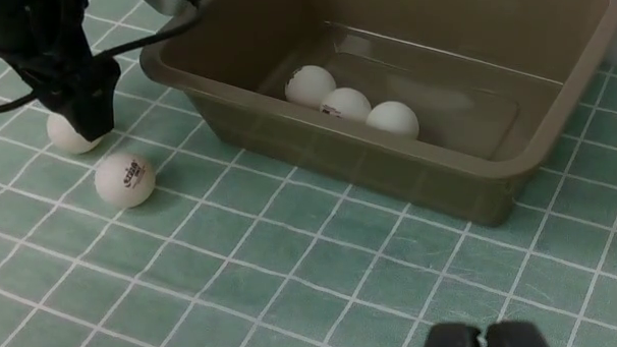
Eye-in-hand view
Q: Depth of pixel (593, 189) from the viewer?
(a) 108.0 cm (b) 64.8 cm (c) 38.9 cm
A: b
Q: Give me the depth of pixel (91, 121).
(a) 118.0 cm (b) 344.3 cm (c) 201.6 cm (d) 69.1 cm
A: d
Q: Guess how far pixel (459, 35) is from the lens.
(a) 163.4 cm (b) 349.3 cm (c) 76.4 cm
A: c
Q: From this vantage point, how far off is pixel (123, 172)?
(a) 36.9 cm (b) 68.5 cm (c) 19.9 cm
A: b
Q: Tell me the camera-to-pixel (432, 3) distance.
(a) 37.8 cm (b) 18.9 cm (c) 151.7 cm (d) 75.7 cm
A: d
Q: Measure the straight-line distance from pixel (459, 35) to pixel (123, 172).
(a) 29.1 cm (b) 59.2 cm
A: a
